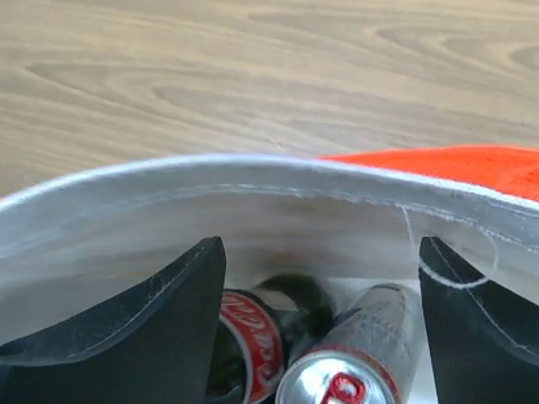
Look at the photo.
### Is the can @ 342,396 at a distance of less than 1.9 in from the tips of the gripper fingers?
no

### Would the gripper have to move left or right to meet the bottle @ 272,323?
left

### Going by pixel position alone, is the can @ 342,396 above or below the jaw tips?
below

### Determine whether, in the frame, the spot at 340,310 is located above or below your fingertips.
below

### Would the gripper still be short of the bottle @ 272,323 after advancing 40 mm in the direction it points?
no

